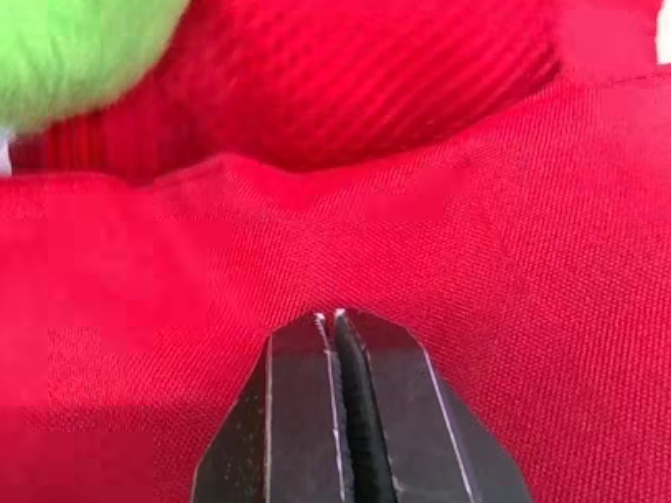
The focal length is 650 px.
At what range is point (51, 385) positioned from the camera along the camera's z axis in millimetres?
90

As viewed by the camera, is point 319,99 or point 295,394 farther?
point 319,99

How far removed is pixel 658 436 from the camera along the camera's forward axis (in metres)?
0.087

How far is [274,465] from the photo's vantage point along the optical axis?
6.1 cm

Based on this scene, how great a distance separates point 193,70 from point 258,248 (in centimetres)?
3.7

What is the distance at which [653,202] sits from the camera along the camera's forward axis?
10.5 cm

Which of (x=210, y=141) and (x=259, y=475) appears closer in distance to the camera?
(x=259, y=475)

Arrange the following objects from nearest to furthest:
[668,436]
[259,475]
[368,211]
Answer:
[259,475]
[668,436]
[368,211]

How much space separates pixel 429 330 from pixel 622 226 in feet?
0.111

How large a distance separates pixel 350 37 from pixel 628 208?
0.054 meters

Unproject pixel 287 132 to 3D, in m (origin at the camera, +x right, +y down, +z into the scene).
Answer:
(-0.009, -0.022, 0.121)

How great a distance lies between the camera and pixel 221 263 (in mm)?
106

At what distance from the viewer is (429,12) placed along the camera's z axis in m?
0.120

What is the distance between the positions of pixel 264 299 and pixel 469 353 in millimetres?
32

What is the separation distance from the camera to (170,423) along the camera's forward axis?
90 mm

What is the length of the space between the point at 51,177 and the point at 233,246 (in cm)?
3.8

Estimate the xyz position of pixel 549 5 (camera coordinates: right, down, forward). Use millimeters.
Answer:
(39, -45, 127)

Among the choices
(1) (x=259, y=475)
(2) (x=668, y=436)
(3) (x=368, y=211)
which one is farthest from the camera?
(3) (x=368, y=211)

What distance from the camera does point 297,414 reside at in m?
0.067

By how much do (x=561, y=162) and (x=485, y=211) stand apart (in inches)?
0.60

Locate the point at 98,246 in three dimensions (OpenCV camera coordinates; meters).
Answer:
(-0.039, -0.001, 0.105)

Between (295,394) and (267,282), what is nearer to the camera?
(295,394)

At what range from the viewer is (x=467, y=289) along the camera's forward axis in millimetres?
100
